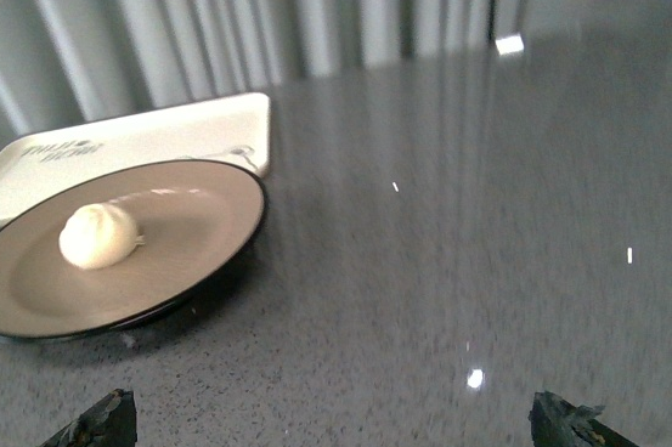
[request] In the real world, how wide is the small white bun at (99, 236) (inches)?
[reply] About 2.3 inches.
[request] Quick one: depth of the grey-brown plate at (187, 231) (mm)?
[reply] About 383 millimeters.
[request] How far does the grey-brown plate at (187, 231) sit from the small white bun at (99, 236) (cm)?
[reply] About 6.8 centimeters.
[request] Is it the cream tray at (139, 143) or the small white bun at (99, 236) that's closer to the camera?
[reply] The small white bun.
